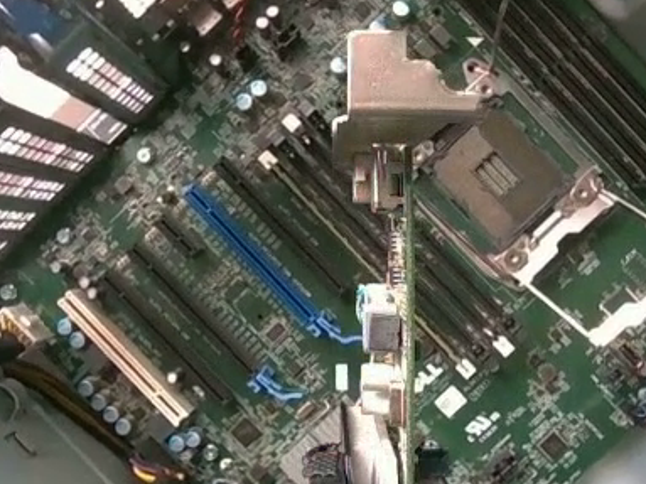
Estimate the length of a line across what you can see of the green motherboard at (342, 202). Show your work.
Physical size ≈ 28.8 cm
Opposite edges: (196, 57), (599, 456)
Size in pixels = sqrt((599 - 196)^2 + (456 - 57)^2) = 567 px
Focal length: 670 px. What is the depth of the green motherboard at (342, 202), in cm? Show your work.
Depth = focal length * physical size / size in pixels = 670 * 28.8 / 567 = 34.0 cm
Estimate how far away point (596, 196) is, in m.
0.325
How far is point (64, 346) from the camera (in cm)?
34.1
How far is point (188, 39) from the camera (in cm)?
32.4
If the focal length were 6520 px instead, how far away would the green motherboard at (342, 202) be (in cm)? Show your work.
Depth = focal length * physical size / size in pixels = 6520 * 28.8 / 567 = 331.2 cm
